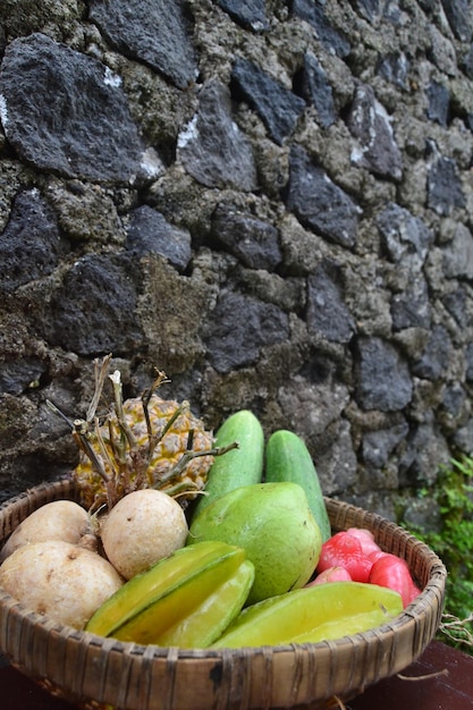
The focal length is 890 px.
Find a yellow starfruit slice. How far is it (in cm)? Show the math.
Pixel: (313, 614)
Endpoints: (213, 643), (399, 598)
Size in the image = √((399 - 213)² + (643 - 598)²) = 191 px
Actual size ≈ 10.9 cm
Depth = focal length · actual size / size in the image = 890 · 10.9 / 191 = 50.8 cm
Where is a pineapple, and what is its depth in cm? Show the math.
Pixel: (141, 446)
Endpoints: (75, 439), (234, 447)
Size in the image = √((234 - 75)² + (447 - 439)²) = 159 px
Actual size ≈ 10.9 cm
Depth = focal length · actual size / size in the image = 890 · 10.9 / 159 = 61.0 cm
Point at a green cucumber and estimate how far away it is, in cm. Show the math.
Pixel: (296, 472)
Endpoints: (273, 433), (330, 534)
Size in the image = √((330 - 273)² + (534 - 433)²) = 116 px
Actual size ≈ 9.3 cm
Depth = focal length · actual size / size in the image = 890 · 9.3 / 116 = 71.4 cm
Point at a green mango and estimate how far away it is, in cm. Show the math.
Pixel: (265, 534)
Endpoints: (217, 499), (313, 568)
Size in the image = √((313 - 217)² + (568 - 499)²) = 118 px
Actual size ≈ 7.6 cm
Depth = focal length · actual size / size in the image = 890 · 7.6 / 118 = 57.3 cm
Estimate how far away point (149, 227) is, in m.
0.720
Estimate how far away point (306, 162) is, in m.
0.867
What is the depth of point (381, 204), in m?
0.973
